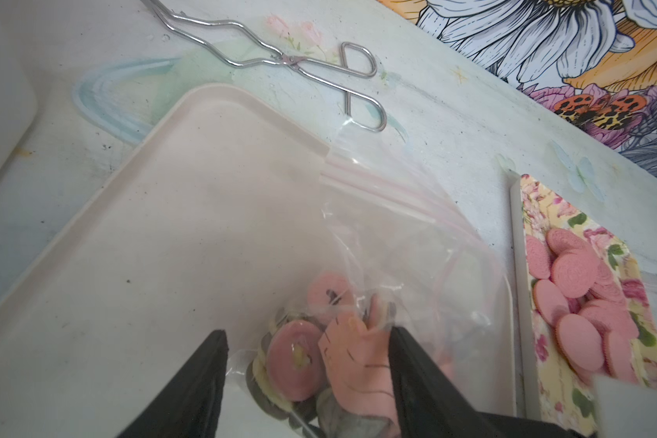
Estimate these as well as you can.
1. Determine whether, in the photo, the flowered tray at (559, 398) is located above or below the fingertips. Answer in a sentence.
The flowered tray at (559, 398) appears below the fingertips in the photo.
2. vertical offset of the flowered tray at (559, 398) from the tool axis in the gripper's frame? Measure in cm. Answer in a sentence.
In tool coordinates, the vertical delta from the gripper's pointing axis to the flowered tray is 15.8 centimetres down.
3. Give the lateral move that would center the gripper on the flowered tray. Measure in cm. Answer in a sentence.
Lining my fingers up with the flowered tray takes a sideways move of 21.3 centimetres to the right.
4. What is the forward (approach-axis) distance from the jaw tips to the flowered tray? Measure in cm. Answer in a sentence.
The forward offset of the flowered tray from the gripper's fingertips along the gripper's axis is 6.5 centimetres.
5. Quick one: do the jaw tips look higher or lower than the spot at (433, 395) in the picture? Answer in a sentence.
The jaw tips are higher in the picture.
